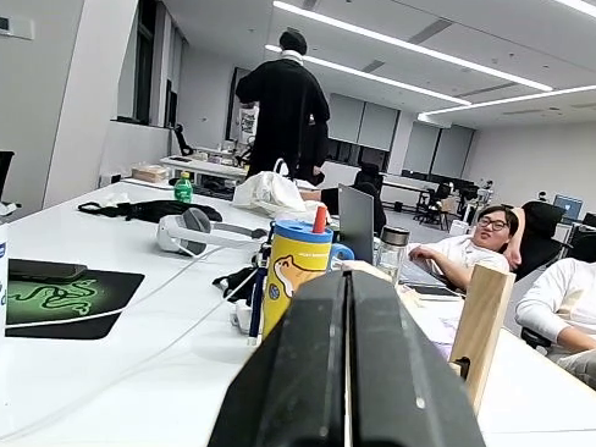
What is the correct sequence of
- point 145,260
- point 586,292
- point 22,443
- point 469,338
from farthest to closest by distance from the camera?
point 586,292, point 145,260, point 22,443, point 469,338

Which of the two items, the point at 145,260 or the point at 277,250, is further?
the point at 145,260

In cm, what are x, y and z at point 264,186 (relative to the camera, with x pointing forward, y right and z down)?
(167.8, -14.4, -16.1)

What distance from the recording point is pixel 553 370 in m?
0.629

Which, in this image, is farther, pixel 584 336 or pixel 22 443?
pixel 584 336

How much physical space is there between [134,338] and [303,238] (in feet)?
0.979

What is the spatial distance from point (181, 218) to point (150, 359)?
54.0 centimetres

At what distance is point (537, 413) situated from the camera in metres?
0.490

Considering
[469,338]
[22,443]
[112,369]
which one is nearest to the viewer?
[469,338]

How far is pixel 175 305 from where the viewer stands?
694 mm

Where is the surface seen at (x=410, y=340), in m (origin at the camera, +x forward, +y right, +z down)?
(0.064, 0.021, 0.021)

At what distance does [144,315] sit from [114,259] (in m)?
0.288

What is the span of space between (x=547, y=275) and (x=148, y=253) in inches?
50.89

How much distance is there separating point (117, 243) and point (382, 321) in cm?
103.0

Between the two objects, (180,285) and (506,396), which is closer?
(506,396)

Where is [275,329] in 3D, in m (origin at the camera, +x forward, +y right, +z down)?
(0.072, -0.004, 0.021)

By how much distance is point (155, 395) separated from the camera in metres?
0.447

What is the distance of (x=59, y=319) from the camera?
59.2 centimetres

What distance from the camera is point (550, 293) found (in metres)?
1.165

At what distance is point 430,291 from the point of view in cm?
96.4

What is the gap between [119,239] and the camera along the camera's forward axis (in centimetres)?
102.4

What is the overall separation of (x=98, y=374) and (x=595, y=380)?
0.940 m

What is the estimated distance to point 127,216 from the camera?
124.5 centimetres
